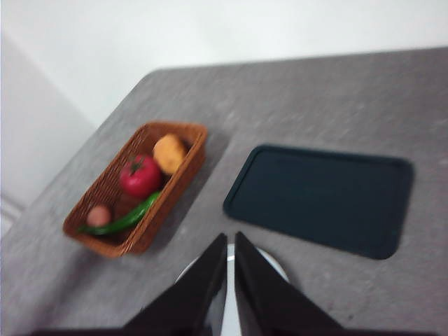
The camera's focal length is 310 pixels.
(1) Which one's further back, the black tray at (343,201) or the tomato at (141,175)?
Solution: the tomato
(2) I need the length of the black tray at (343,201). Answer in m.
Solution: 0.267 metres
